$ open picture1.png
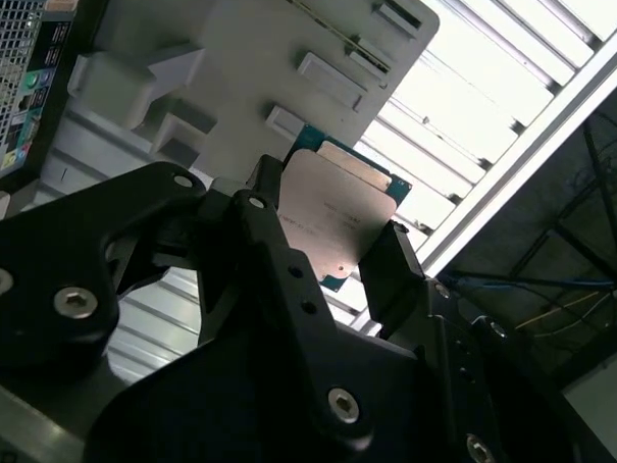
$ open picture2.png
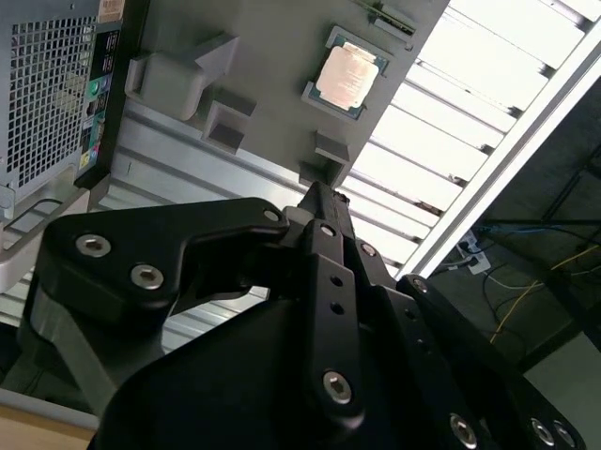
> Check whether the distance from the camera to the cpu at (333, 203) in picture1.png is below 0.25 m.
yes
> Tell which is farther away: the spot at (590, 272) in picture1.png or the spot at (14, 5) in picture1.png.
the spot at (590, 272) in picture1.png
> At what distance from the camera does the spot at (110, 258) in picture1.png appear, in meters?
0.081 m
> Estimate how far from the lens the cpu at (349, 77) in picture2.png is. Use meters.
0.307 m
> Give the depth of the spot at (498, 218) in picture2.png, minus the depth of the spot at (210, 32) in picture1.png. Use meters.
1.008 m
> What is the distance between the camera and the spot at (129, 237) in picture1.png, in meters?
0.085 m
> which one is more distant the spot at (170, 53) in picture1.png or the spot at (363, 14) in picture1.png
the spot at (363, 14) in picture1.png
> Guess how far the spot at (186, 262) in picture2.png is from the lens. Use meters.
0.089 m
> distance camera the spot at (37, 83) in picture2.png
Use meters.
0.224 m
